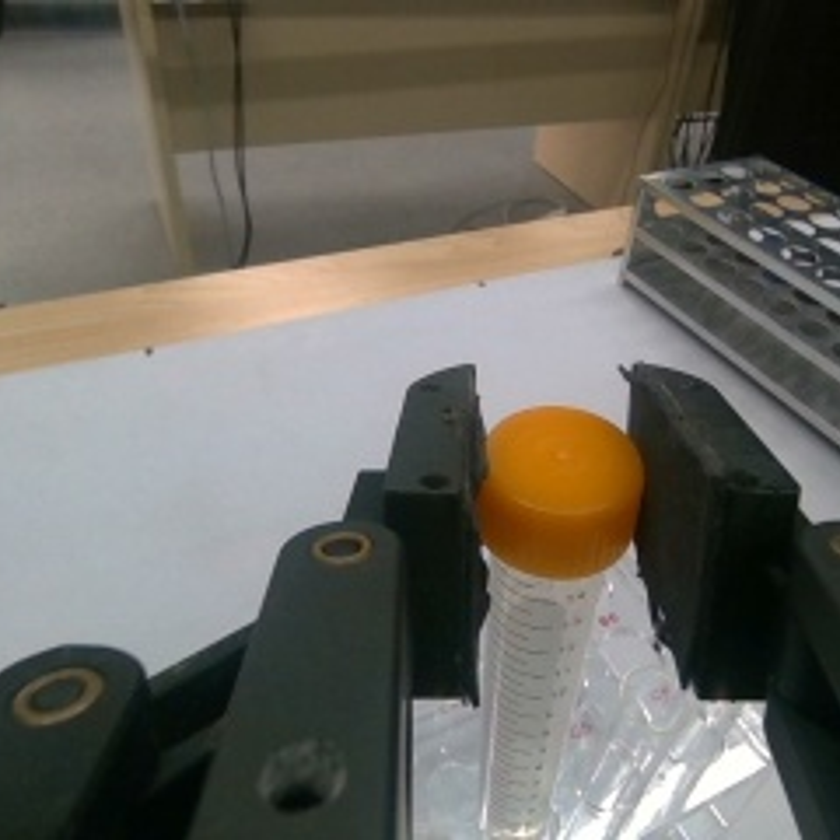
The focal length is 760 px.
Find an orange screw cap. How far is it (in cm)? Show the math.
Pixel: (561, 491)
Opposite edges: (545, 577), (574, 411)
Span in the image = √((574 − 545)² + (577 − 411)²) = 169 px
Real span ≈ 2.2 cm
Distance = focal length × real span / span in the image = 760 × 2.2 / 169 = 9.9 cm
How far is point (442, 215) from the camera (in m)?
2.08
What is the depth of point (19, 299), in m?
1.63
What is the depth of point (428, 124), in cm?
159.8
